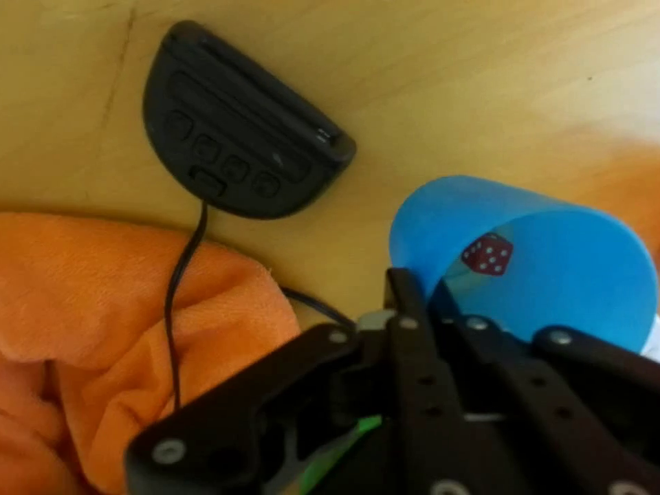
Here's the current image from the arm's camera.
For this image, determine the depth of the spot at column 361, row 131. (Unit: cm) Format: JSON
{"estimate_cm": 26}

The spot at column 69, row 132 vs the blue cup @ column 535, row 269: how much deeper into the scene is the first? (Unit: cm) Format: JSON
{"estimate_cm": 5}

Can you measure the dark red die @ column 487, row 255 to the spot at column 254, row 87? (Unit: cm) Format: JSON
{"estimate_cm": 13}

What is the distance between the camera and the spot at column 249, row 60? (Unit: cm) Format: JSON
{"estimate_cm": 24}

Which is at less depth: the spot at column 251, row 366 or the spot at column 254, row 87? Format: JSON
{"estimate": "spot at column 251, row 366"}

What's the z-distance of the dark red die @ column 487, row 255 from the camera? (Unit: cm) Format: JSON
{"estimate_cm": 24}

Estimate how far from the lens the spot at column 392, row 295 is. (Unit: cm) Format: JSON
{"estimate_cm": 15}

Estimate the distance from the camera to the spot at column 101, row 105. (Unit: cm) Format: JSON
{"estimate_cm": 26}

